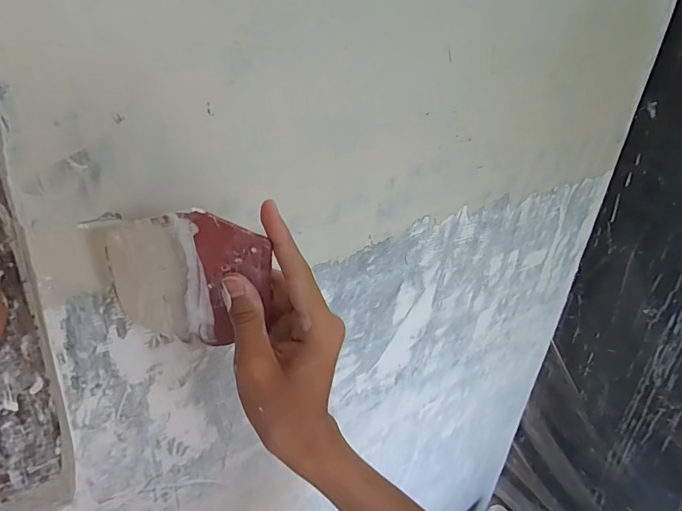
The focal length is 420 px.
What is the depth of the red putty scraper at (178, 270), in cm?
25.6
